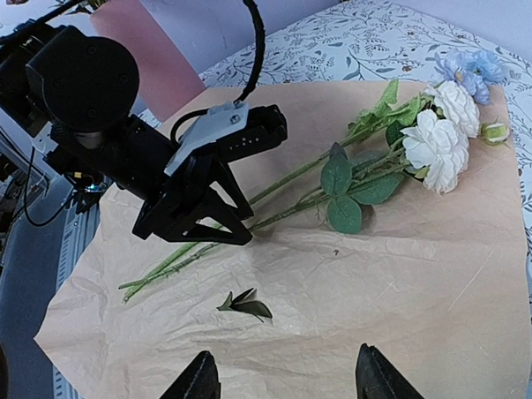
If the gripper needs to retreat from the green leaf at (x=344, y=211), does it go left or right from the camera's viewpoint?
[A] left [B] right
[A]
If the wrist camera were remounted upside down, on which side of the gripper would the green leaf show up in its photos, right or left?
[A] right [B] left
[B]
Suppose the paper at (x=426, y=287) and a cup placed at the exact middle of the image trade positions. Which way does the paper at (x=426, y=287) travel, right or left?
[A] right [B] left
[B]
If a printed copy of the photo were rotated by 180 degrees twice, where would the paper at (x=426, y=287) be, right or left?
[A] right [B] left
[A]
